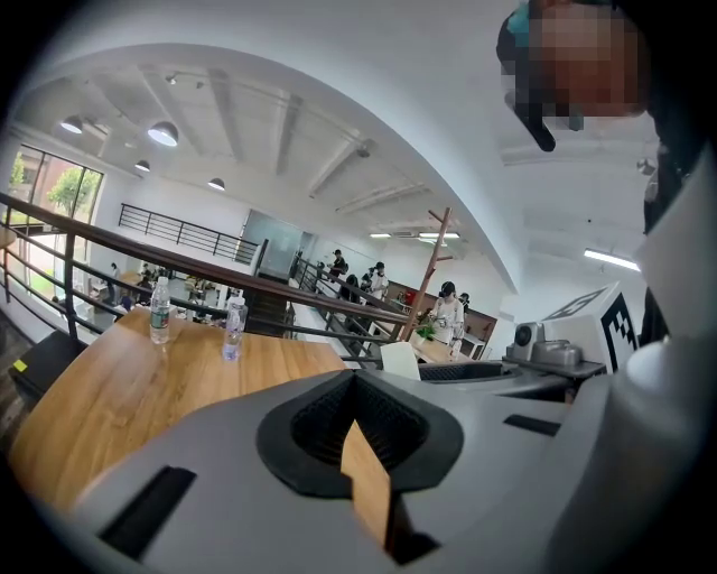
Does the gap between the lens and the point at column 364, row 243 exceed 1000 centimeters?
no

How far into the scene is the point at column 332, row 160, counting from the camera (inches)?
Close to 135.6 inches.

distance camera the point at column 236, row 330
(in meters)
About 0.470 meters.

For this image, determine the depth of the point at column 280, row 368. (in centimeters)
The depth is 56.4 centimeters.

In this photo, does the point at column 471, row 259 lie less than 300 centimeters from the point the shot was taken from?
no

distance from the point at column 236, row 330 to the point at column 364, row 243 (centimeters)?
Roughly 583.7 centimeters.

